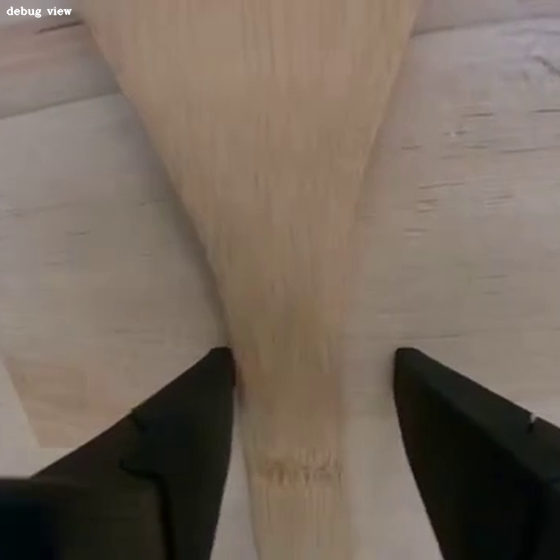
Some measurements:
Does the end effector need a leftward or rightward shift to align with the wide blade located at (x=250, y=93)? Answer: Left.
